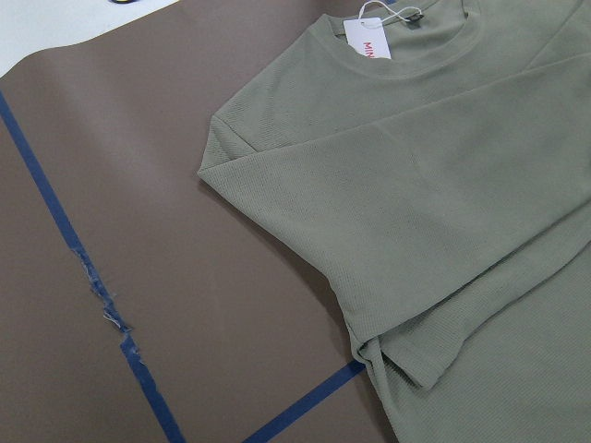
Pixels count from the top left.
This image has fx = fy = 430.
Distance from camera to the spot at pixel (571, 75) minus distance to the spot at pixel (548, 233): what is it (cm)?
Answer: 7.1 cm
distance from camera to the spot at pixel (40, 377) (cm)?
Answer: 31.1 cm
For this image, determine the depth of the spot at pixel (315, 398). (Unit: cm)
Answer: 31.3 cm
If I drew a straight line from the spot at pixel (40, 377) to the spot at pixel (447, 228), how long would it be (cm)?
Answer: 33.7 cm
